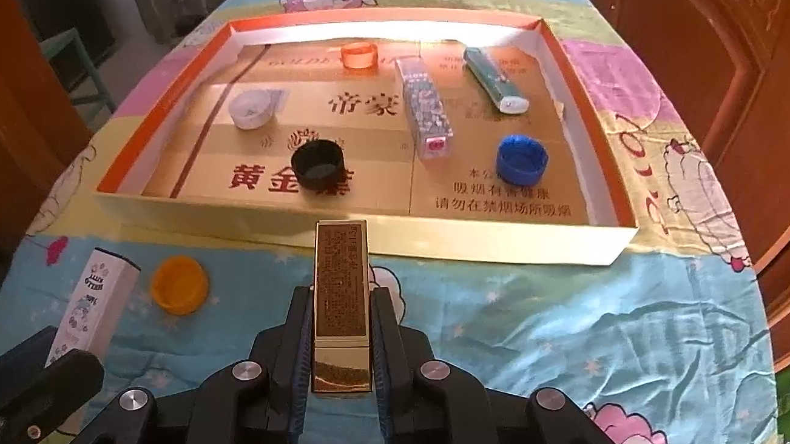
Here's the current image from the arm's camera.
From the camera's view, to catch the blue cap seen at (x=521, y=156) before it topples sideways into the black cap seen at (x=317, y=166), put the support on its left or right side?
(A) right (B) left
B
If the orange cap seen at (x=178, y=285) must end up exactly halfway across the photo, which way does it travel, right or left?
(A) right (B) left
A
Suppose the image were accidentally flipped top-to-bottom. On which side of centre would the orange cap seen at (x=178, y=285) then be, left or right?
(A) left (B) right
A
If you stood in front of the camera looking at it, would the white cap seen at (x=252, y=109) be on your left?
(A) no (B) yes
A
